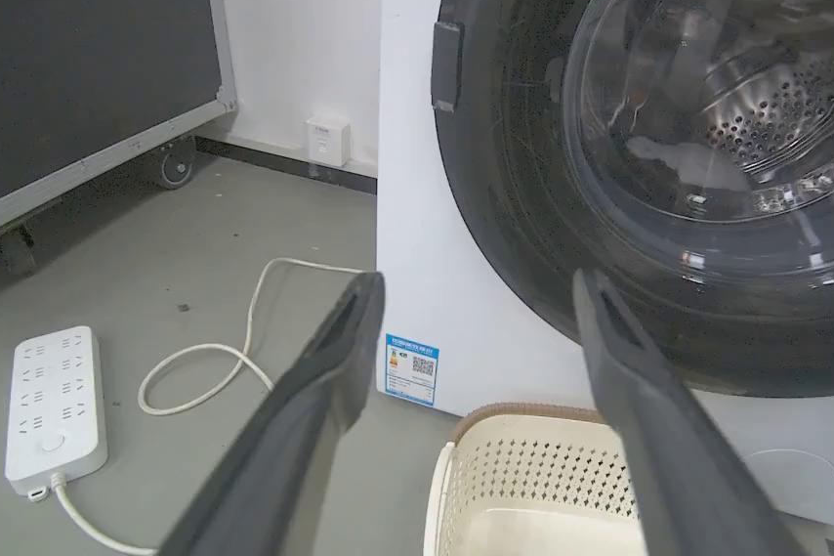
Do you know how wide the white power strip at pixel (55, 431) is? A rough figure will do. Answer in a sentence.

The real width of the white power strip at pixel (55, 431) is roughly 11 cm.

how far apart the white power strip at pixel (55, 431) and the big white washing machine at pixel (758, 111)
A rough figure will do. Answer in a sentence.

The 3D distance between the white power strip at pixel (55, 431) and the big white washing machine at pixel (758, 111) comes to 81 cm.

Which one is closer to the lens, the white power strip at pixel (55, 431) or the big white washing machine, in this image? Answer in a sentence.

Between the white power strip at pixel (55, 431) and the big white washing machine, the one more in the foreground is the big white washing machine.

